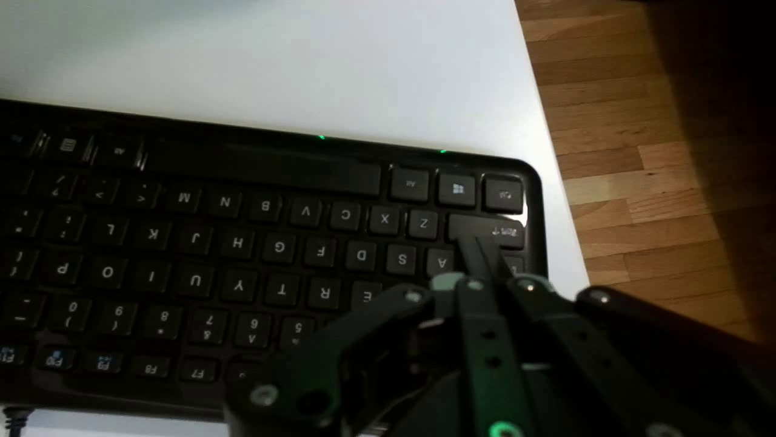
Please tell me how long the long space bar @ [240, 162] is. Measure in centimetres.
Looks like 11.3 centimetres.
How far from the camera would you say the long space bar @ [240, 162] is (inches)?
Its depth is about 8.6 inches.
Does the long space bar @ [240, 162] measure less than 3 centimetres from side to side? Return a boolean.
true
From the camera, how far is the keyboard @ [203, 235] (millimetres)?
About 205 millimetres from the camera.
